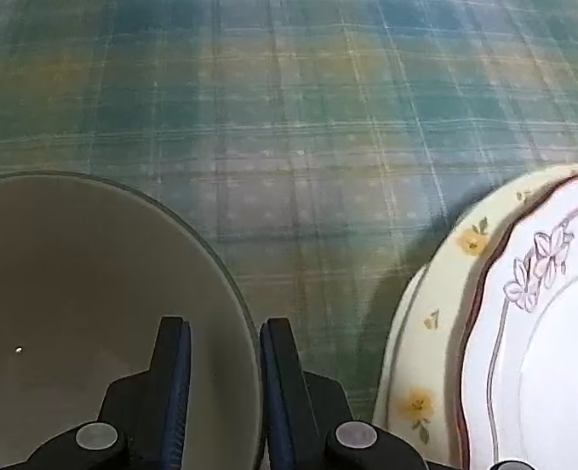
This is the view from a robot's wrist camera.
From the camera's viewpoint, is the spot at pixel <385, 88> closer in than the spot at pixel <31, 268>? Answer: no
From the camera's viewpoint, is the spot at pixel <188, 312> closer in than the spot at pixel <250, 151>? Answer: yes
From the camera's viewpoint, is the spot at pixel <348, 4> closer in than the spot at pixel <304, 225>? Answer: no
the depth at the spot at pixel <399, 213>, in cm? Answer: 23.2
